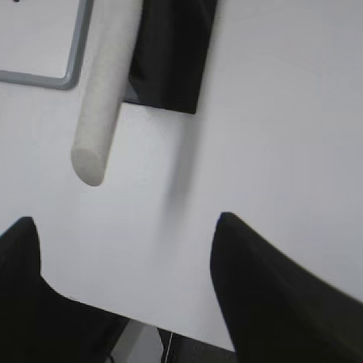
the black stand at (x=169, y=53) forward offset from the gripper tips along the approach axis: 226 mm
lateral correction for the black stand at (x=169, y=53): Right
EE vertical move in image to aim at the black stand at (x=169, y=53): Up
